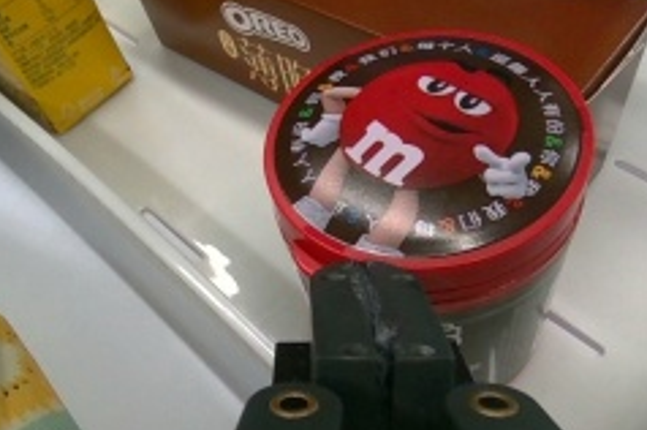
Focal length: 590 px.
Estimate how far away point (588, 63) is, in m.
0.144
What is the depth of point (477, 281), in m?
0.106
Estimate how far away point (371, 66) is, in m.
0.127
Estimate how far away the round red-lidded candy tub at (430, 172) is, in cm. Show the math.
Actual size ~ 6.3 cm
Edges: (269, 130), (569, 236)
Size in the image = sqrt((569 - 269)**2 + (236 - 130)**2) = 318 px
Depth = focal length * actual size / size in the image = 590 * 6.3 / 318 = 11.7 cm
